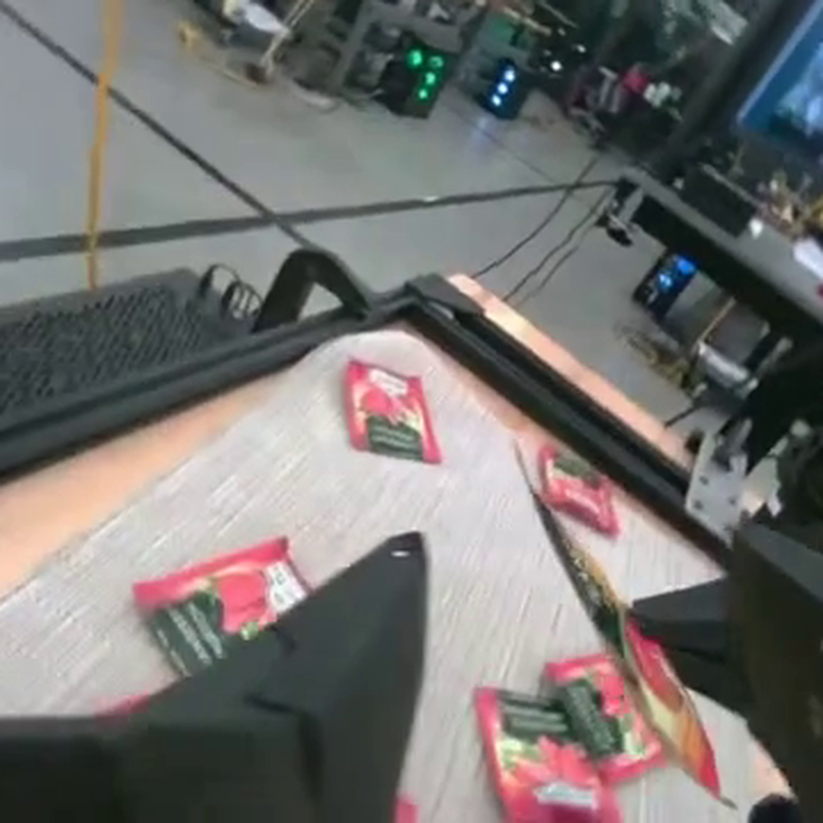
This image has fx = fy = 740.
Question: How far forward must the end effector still travel before its fingertips come level with the red sachet at pixel (574,488)?
Answer: 15.9 inches.

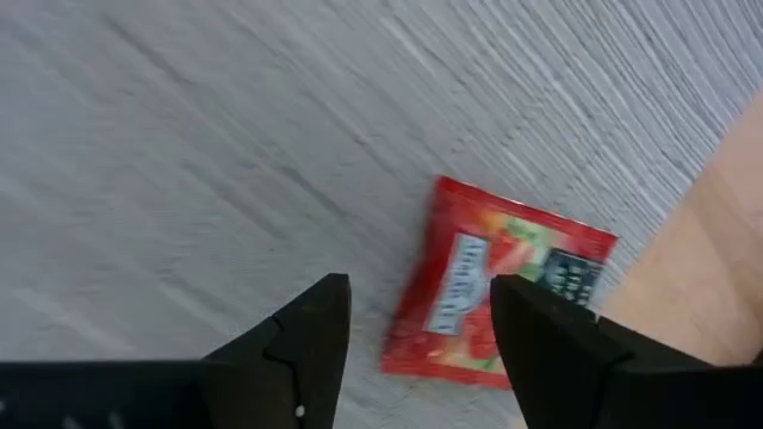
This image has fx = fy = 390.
Question: How far forward must the end effector still travel before its fingertips come level with the red strawberry tea sachet?
Answer: 0.7 inches.

